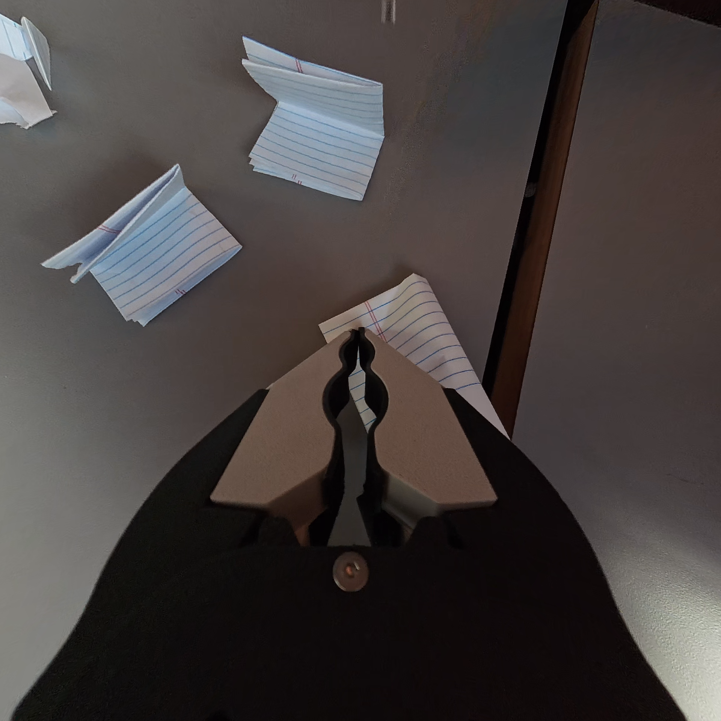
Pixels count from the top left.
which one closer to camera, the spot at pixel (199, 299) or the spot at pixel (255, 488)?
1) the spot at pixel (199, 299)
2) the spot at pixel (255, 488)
2)

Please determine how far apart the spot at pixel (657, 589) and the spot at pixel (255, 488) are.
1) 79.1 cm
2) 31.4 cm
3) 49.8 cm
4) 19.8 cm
4)

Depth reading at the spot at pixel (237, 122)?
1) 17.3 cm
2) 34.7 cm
1)

